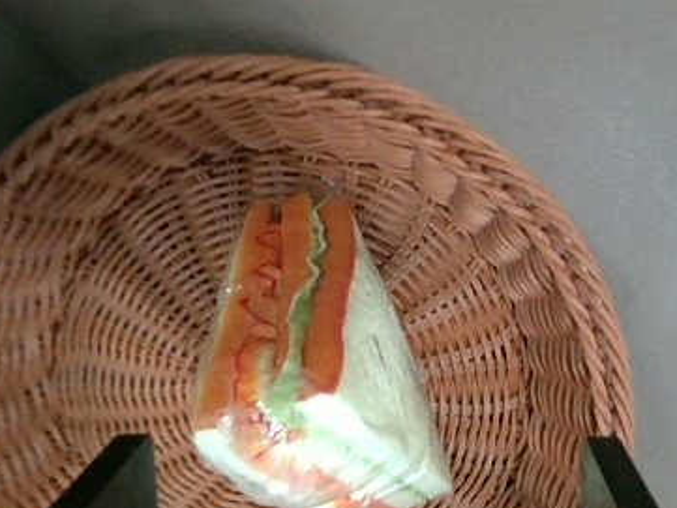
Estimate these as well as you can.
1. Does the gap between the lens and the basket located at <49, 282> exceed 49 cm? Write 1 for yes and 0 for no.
0
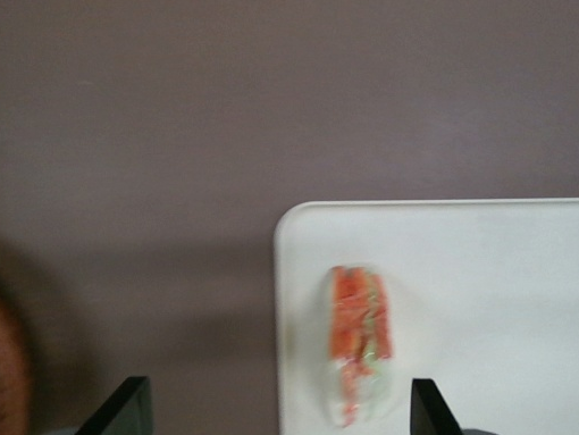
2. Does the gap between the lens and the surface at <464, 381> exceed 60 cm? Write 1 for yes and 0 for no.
0
